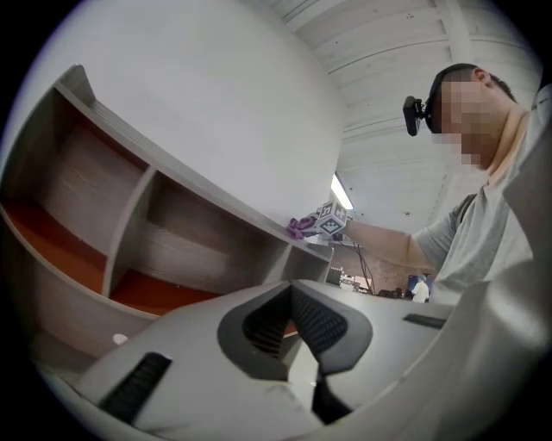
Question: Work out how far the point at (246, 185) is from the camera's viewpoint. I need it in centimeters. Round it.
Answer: approximately 40 centimeters

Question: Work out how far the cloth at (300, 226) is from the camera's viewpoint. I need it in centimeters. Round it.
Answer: approximately 48 centimeters

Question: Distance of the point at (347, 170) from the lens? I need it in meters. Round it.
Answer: approximately 2.13 meters

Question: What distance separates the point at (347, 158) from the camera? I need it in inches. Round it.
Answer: approximately 75 inches

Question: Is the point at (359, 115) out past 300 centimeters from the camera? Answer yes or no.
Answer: no

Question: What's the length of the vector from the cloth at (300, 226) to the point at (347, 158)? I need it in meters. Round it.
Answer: approximately 2.03 meters

